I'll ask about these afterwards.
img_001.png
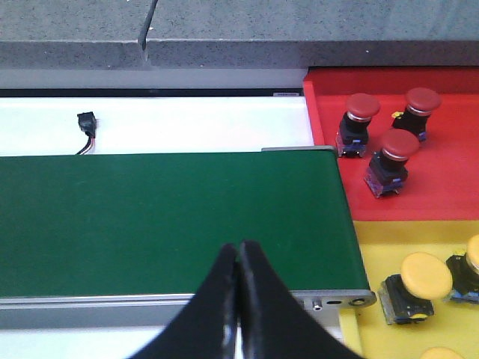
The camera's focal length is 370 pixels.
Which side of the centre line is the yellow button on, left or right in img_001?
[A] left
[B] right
B

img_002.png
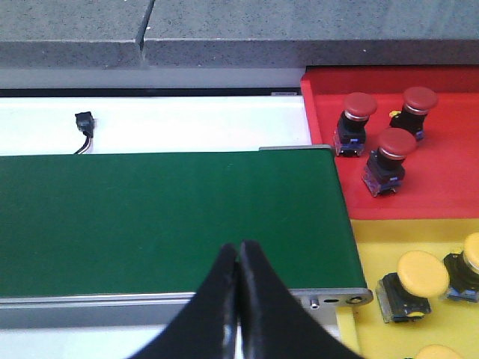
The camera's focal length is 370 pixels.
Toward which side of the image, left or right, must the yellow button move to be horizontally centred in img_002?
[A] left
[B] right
A

